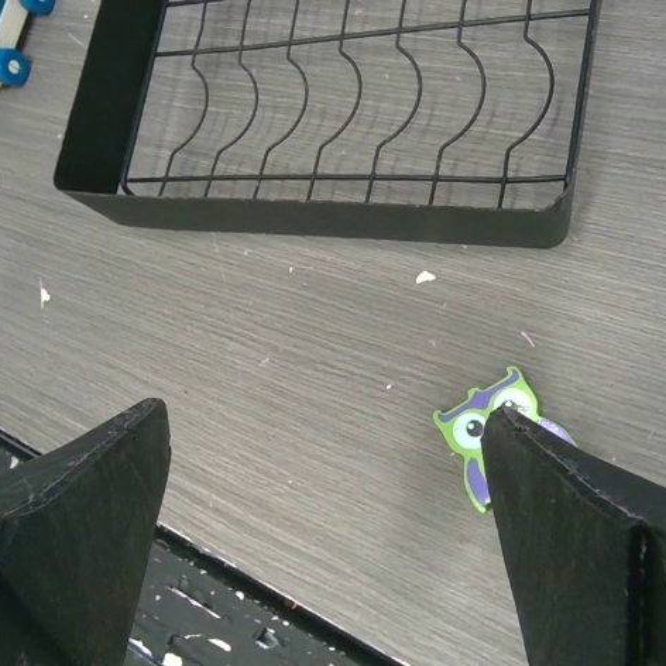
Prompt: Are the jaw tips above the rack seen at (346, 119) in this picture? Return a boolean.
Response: False.

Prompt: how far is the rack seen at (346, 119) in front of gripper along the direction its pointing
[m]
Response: Still 0.253 m.

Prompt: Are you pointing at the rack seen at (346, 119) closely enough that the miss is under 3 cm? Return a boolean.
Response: False

